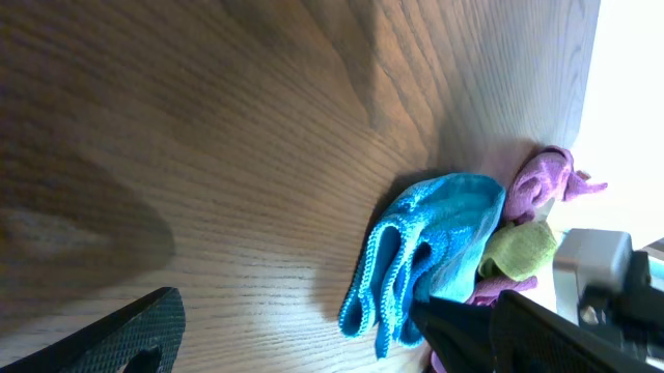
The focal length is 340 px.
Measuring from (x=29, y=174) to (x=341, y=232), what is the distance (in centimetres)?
13.0

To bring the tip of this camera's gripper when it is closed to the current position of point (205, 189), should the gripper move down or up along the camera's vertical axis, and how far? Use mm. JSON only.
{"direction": "up", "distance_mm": 33}

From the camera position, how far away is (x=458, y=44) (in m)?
0.20

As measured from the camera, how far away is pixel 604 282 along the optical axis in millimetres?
133

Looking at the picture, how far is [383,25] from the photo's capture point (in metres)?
0.14

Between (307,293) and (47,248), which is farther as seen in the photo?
(307,293)

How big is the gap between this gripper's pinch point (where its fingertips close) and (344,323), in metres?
0.13

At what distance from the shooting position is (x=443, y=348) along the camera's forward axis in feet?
0.69

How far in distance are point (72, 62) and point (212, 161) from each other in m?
0.04

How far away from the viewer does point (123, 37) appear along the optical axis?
7.5cm

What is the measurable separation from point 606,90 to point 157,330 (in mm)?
844

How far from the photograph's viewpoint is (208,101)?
96 mm

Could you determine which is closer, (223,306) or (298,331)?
(223,306)

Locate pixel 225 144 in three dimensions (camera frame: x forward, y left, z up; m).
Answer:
(0.106, 0.034, 0.013)

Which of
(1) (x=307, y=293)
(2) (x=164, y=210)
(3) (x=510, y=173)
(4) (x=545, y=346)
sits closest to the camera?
(4) (x=545, y=346)

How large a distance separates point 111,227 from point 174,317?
30 millimetres

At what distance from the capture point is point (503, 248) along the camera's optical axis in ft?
1.44

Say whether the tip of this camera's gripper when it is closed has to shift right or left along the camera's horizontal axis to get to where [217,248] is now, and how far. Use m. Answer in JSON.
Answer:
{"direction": "left", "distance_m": 0.040}

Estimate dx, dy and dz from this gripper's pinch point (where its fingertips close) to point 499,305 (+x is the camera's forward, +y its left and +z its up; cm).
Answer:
(-0.4, -4.6, 0.2)

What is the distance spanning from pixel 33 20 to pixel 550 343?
0.12 meters

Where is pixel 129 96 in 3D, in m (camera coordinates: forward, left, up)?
(0.081, 0.050, 0.022)

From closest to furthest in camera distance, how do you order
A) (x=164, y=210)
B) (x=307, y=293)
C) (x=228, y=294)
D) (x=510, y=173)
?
(x=164, y=210)
(x=228, y=294)
(x=307, y=293)
(x=510, y=173)

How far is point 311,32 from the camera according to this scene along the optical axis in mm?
114

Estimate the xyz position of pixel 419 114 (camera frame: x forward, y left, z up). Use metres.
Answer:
(0.193, -0.049, 0.042)

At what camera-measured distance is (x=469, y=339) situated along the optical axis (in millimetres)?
197
